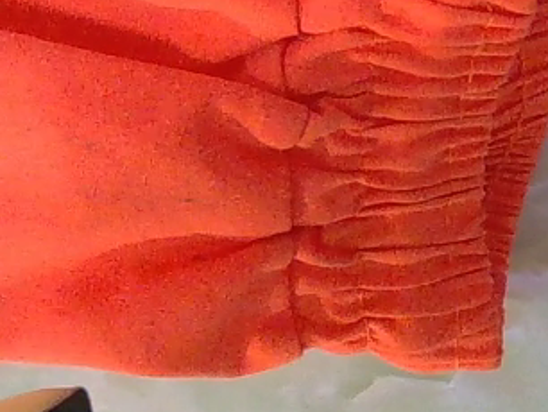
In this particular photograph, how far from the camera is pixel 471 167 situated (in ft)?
0.429

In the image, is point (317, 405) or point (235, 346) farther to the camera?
point (317, 405)

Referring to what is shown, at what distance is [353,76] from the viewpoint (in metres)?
0.124

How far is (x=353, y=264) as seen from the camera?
0.136 meters

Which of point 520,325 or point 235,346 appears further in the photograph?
point 520,325

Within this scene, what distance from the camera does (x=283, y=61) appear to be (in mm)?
125

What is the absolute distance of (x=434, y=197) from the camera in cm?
13.2

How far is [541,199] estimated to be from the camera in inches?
6.84

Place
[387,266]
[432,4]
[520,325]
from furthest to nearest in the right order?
[520,325]
[387,266]
[432,4]

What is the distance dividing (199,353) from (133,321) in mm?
14

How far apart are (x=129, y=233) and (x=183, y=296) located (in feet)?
0.054

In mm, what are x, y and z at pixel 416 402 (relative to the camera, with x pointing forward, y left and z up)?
(181, -37, -50)

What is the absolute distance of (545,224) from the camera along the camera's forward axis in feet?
0.568

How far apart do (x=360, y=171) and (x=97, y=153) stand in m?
0.047

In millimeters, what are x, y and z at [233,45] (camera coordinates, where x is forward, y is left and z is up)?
(126, 7, 29)

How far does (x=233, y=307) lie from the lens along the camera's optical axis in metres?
0.139

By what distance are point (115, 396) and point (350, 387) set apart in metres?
0.069

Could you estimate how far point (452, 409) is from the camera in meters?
0.177

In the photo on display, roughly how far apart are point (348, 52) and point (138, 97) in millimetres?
37

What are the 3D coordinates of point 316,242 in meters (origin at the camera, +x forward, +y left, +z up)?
(0.137, -0.008, -0.007)

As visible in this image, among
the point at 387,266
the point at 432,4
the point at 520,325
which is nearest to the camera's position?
the point at 432,4

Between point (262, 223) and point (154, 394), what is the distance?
0.094 m

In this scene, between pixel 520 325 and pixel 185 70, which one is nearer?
pixel 185 70
